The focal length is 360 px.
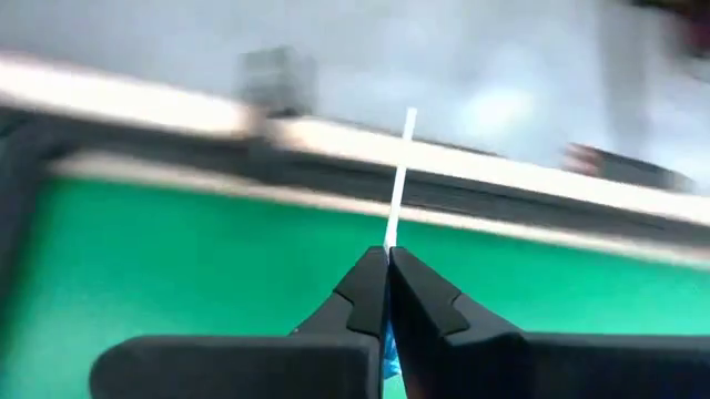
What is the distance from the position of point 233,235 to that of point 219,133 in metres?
0.059

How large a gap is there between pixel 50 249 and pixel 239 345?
21.3 centimetres

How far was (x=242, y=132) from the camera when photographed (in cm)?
20.7

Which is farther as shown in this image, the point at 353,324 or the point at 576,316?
the point at 576,316

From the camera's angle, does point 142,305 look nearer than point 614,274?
Yes

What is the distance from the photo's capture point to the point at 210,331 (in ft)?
0.640

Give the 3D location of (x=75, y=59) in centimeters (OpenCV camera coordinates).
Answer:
(-17.1, -8.7, 21.6)

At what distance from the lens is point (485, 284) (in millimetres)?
237

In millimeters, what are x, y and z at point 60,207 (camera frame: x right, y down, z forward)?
(-160, 3, 192)

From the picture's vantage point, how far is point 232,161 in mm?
202

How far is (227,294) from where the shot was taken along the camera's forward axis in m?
0.201

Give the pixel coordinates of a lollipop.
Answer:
(397, 190)

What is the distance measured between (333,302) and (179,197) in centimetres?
16.9

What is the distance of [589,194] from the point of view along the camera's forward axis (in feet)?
0.838

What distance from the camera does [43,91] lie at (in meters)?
0.197

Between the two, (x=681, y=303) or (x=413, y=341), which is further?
(x=681, y=303)

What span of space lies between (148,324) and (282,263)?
0.076 metres

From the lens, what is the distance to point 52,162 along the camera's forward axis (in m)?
0.194
